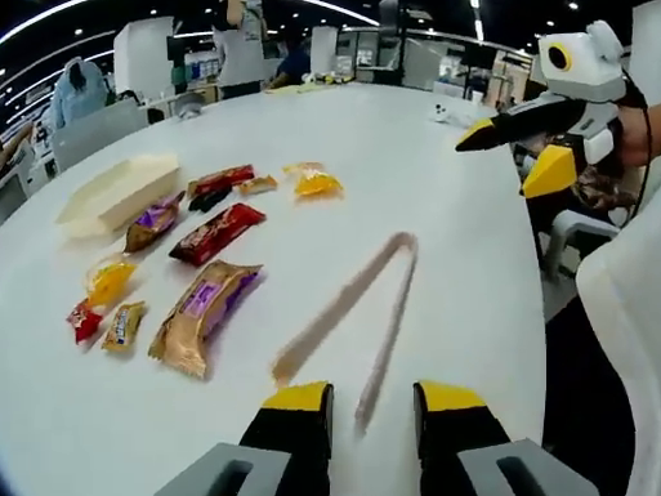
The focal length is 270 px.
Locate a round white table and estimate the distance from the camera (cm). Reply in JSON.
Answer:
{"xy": [451, 196], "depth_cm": 28.1}

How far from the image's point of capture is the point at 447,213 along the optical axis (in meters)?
0.250

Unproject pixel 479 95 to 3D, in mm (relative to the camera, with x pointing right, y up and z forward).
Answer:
(884, 958, 1310)

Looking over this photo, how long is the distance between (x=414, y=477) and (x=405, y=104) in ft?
3.231

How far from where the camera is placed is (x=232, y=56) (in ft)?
3.776

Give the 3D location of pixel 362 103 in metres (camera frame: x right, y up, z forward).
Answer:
(0.093, 0.475, 0.805)

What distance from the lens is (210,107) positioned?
920 mm

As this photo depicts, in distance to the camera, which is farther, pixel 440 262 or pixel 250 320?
pixel 440 262

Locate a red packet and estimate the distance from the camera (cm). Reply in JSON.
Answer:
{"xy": [219, 232], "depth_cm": 20.7}

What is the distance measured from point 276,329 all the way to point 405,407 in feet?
0.271

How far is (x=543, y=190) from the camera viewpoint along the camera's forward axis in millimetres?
132

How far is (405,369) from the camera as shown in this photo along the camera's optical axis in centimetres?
12.8

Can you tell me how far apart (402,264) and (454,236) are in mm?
65

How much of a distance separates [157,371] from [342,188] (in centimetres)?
23.7

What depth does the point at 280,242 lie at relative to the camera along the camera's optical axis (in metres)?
0.215

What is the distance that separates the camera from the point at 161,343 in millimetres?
128

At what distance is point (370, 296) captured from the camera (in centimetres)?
16.9

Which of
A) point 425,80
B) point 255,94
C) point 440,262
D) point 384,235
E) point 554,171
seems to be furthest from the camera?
point 425,80

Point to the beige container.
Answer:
[119, 186]

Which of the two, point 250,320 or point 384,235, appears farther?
point 384,235
